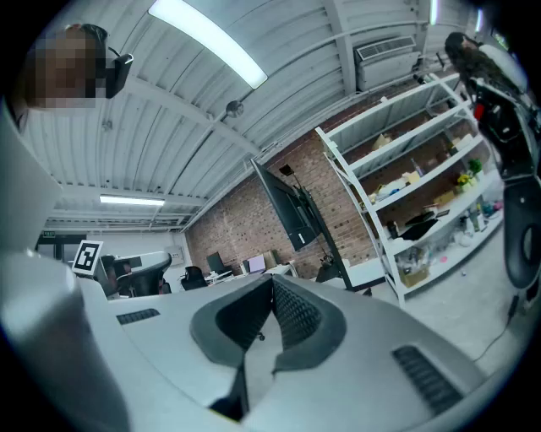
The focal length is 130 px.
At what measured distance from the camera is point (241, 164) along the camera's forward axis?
2.57m

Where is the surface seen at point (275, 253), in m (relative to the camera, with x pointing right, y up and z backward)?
(0.057, -0.627, -1.990)

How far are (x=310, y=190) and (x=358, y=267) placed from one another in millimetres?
1298

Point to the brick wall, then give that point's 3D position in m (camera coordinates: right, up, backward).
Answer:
(237, 221), at (-0.702, -0.145, -2.607)

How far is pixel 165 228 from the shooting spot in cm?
320.9

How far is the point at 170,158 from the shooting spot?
5.531ft

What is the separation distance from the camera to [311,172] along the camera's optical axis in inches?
72.66

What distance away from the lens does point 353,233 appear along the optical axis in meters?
1.54

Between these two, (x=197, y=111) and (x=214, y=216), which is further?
(x=214, y=216)

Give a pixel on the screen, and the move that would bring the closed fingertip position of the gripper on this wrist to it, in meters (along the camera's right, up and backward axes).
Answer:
(293, 205), offset (0.185, 0.126, -0.908)

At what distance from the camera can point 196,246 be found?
11.614 feet

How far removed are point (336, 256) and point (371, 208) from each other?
0.52 meters

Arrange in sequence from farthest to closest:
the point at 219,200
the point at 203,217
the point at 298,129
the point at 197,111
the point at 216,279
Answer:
the point at 203,217, the point at 219,200, the point at 216,279, the point at 298,129, the point at 197,111

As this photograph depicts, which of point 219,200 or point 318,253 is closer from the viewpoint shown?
point 318,253

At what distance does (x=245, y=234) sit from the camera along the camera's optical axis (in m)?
2.49

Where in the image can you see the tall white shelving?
(406,174)

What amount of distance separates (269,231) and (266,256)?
17.95 inches

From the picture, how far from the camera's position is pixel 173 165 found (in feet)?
6.10

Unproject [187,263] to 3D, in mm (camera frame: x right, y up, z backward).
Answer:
(-2818, -1647, -3657)

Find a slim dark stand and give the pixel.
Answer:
(335, 256)

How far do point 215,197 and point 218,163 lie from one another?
2.757 ft
